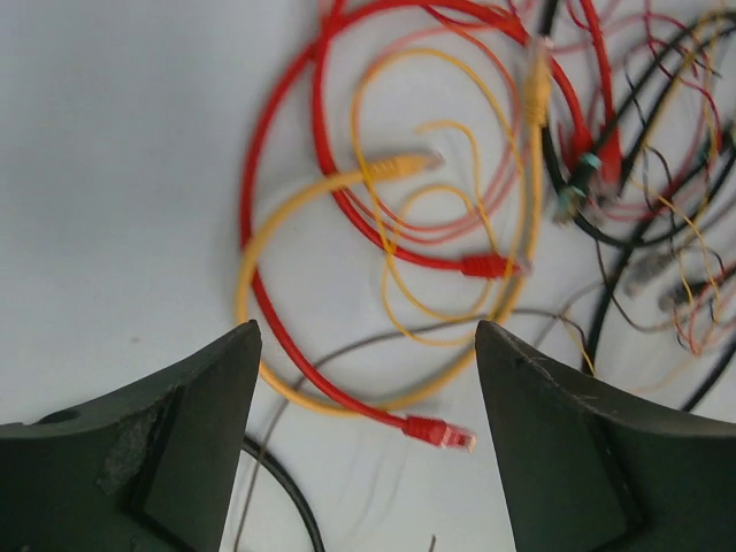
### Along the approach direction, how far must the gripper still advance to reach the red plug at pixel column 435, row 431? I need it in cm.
Something like 1.1 centimeters.

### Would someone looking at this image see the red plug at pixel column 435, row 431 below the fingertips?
Yes.

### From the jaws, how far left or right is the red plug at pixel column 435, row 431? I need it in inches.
Estimate: 1.5 inches to the right.

